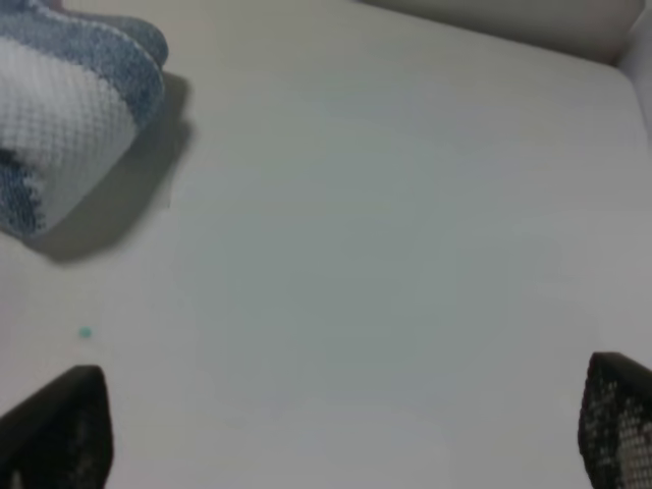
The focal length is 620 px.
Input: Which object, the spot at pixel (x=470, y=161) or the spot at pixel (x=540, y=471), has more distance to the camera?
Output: The spot at pixel (x=470, y=161).
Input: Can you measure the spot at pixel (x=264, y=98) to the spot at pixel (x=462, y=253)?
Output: 21.3 centimetres.
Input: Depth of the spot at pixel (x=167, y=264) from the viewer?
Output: 41.7 centimetres.
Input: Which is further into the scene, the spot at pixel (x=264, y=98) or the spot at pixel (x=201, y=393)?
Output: The spot at pixel (x=264, y=98).
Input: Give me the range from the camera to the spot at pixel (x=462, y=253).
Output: 47.9 centimetres.
